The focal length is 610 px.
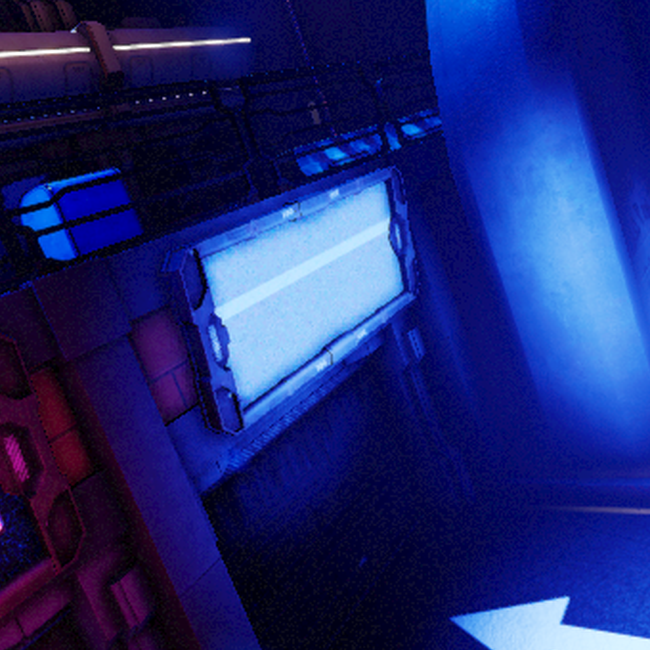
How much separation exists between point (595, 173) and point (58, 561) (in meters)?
7.02

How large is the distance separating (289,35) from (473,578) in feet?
39.4

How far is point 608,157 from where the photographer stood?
9.78 metres

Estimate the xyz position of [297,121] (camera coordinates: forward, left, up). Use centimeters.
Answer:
(1488, 78, 487)

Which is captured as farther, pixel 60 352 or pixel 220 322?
pixel 220 322

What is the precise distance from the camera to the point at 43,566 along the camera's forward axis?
3457mm

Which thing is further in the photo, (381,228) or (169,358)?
(381,228)

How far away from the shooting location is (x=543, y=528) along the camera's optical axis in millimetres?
7862

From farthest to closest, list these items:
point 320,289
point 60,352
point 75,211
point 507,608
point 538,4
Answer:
point 538,4 > point 507,608 > point 320,289 > point 75,211 > point 60,352

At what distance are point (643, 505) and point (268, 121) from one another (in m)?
11.6

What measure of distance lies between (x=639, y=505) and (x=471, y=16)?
6.16m

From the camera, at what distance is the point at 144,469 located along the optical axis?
169 inches

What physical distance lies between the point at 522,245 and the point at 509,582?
12.9 ft

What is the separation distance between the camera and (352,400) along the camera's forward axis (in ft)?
26.3

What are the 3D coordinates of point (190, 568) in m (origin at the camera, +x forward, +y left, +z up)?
(4.47, 1.04, -1.84)

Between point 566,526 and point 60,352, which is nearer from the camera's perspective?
point 60,352

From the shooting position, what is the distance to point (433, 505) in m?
8.89

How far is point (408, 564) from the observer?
7931 millimetres

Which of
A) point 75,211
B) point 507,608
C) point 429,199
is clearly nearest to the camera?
point 75,211

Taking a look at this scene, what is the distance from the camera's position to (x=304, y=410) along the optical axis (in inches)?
277

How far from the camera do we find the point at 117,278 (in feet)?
14.4

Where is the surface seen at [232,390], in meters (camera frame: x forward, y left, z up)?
(4.88, 0.78, -0.54)

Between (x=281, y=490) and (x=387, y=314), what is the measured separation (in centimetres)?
229
